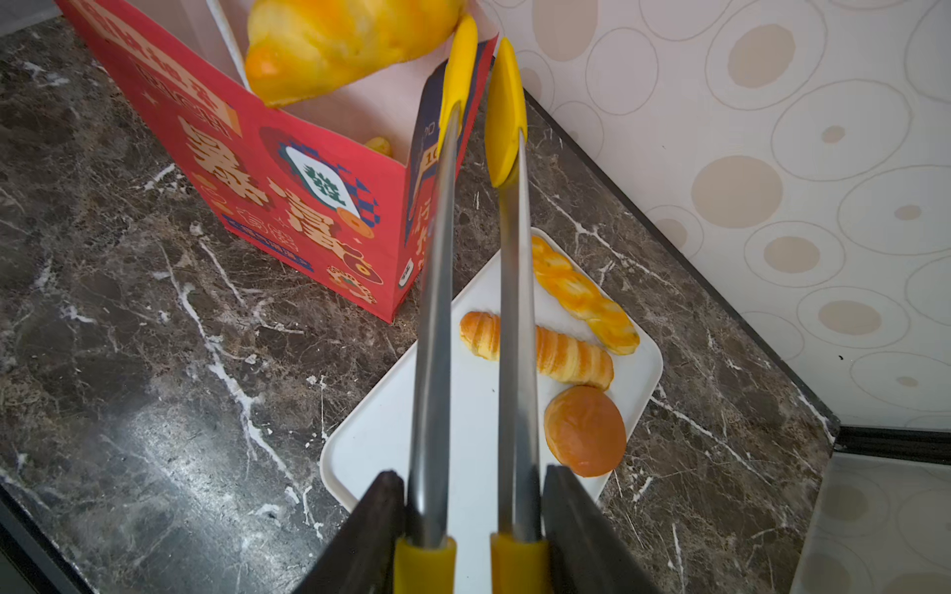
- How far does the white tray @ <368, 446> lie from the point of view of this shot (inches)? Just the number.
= 13.8
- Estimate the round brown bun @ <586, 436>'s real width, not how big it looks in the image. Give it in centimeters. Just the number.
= 9.1
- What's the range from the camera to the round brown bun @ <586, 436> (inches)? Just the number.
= 14.6
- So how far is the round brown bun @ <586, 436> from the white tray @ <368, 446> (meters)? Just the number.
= 0.237
